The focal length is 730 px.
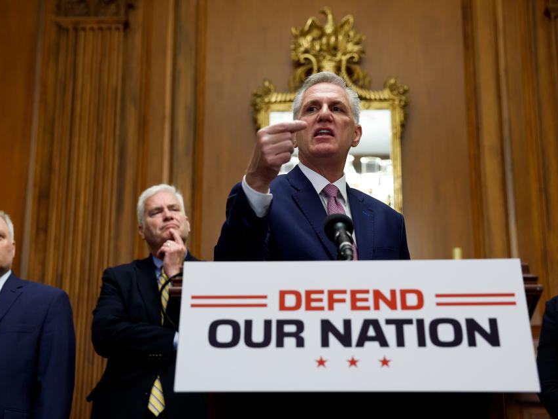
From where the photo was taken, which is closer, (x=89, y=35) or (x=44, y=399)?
(x=44, y=399)

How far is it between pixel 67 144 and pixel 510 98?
9.21 ft

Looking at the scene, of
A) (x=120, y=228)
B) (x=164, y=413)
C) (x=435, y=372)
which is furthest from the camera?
(x=120, y=228)

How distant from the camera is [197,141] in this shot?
15.4 ft

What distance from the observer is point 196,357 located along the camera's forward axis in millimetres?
1453

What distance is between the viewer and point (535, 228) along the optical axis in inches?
172

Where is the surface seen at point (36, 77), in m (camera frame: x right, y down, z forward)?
(-1.60, -0.87, 4.79)

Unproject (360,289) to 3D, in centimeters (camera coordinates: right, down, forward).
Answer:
(17, 16, 150)

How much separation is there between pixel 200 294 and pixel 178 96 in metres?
3.36

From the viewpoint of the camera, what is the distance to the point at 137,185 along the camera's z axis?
14.9 feet

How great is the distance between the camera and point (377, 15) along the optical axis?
4851 millimetres

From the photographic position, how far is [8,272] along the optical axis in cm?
345

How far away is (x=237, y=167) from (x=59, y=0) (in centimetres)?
168

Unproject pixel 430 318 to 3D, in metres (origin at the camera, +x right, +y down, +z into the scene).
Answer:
(0.31, 0.22, 1.47)

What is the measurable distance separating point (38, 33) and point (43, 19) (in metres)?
0.11

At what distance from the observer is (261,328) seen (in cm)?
147

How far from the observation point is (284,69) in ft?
15.7

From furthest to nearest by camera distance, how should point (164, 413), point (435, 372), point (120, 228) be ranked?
point (120, 228) → point (164, 413) → point (435, 372)

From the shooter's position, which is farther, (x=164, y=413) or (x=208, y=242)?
(x=208, y=242)

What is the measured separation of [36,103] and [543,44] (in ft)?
10.8

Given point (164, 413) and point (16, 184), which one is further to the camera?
point (16, 184)

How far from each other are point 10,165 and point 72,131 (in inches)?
18.1

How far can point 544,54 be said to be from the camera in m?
4.65
